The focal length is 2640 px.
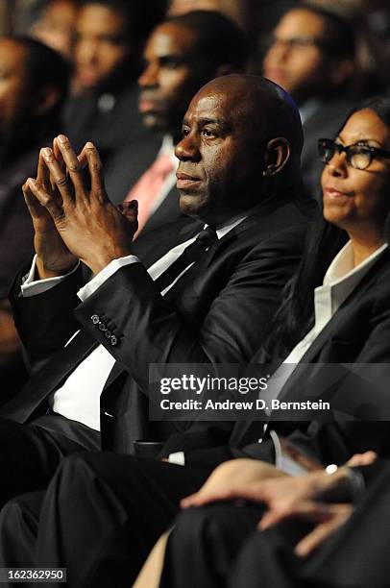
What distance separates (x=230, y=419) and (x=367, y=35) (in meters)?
5.80

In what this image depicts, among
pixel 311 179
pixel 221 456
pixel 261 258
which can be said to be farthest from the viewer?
pixel 311 179

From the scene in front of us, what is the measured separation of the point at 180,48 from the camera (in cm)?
877

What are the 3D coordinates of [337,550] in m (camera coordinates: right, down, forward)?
(0.17, 0.31, 3.23)

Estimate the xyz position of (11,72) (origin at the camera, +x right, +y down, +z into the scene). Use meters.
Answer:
(-0.68, -0.82, 9.72)

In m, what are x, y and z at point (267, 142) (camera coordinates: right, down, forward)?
(0.16, -0.34, 5.85)

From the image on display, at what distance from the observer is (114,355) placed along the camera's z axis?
5.41m

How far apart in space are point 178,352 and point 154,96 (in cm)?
342

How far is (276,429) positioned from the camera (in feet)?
16.0

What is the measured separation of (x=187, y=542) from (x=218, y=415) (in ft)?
5.06

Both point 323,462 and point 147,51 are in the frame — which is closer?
point 323,462

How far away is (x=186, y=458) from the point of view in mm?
4742

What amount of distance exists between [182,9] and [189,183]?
5712 mm

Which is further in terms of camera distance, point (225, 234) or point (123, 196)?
point (123, 196)

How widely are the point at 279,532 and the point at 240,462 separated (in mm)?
575

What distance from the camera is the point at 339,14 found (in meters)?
10.6

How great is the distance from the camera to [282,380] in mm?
5027

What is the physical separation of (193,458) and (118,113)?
6680mm

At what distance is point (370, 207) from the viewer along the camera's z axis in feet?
16.6

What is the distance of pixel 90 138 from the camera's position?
11.1m

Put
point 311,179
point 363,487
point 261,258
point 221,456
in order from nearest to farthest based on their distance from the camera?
point 363,487
point 221,456
point 261,258
point 311,179

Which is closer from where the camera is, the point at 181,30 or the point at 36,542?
the point at 36,542

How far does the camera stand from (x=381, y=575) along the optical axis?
321 centimetres
